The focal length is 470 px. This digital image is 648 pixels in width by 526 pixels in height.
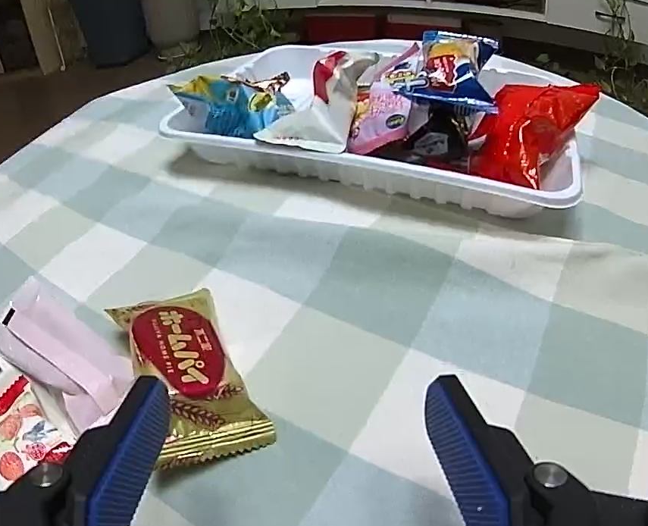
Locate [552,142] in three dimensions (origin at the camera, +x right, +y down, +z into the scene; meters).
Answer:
(0.137, -0.071, 0.247)

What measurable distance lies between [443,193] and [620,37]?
1823 millimetres

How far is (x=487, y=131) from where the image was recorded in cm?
24.7

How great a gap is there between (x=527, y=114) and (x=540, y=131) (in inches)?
0.47

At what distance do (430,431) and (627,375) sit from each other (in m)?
0.12

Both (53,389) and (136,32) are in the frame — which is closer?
(53,389)

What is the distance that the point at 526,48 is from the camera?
177.2cm

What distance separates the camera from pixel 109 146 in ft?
1.18

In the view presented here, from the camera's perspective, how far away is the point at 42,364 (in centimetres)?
18.5

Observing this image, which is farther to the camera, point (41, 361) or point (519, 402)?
point (41, 361)

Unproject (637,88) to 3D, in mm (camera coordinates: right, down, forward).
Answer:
(1261, -686, 1445)

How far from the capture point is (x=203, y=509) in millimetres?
140

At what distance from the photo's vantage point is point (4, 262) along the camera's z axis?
251 mm

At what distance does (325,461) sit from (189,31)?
2.37 meters

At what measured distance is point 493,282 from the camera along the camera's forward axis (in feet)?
0.69

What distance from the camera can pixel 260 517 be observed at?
0.14 metres

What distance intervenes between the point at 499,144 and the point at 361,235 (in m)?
0.09

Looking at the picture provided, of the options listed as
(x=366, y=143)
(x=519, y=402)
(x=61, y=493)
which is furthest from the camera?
(x=366, y=143)

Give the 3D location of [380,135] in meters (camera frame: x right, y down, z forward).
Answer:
(0.034, -0.075, 0.264)

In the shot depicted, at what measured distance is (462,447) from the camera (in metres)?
0.09

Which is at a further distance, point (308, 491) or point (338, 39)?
point (338, 39)

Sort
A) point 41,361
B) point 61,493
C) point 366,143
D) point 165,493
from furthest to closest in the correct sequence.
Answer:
point 366,143
point 41,361
point 165,493
point 61,493

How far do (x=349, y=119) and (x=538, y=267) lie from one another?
13.6cm
